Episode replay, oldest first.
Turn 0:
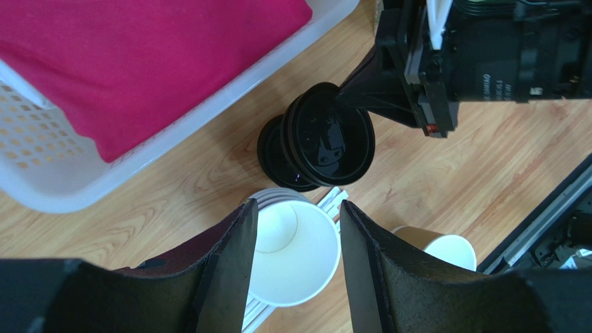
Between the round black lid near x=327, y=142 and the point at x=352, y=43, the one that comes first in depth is the round black lid near x=327, y=142.
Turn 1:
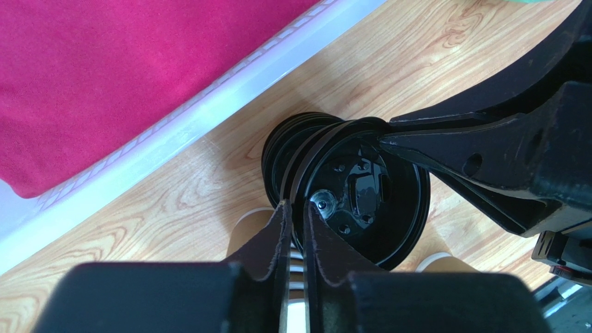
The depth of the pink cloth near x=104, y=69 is 6.1 in.
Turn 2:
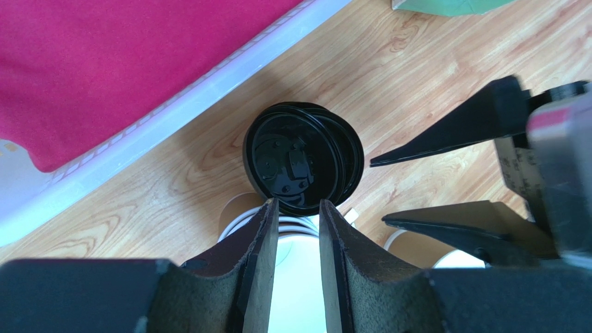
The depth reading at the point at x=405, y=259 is 14.0 in.
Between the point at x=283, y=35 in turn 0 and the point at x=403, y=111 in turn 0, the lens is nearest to the point at x=403, y=111 in turn 0.
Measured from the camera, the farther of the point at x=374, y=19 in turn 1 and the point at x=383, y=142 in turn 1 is the point at x=374, y=19 in turn 1.
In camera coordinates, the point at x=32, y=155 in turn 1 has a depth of 6.3 in.
